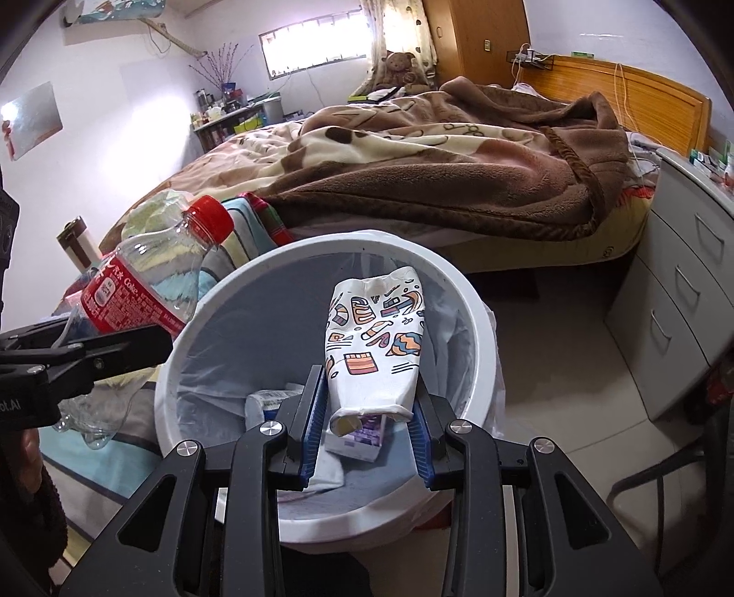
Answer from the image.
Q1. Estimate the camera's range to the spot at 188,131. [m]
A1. 1.778 m

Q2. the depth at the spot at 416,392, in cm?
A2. 9.7 cm

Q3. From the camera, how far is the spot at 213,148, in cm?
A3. 203.8 cm

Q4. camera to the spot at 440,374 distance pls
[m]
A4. 0.238 m

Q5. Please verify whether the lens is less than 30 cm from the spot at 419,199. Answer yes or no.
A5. no

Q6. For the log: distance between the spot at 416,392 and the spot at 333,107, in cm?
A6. 94.0 cm

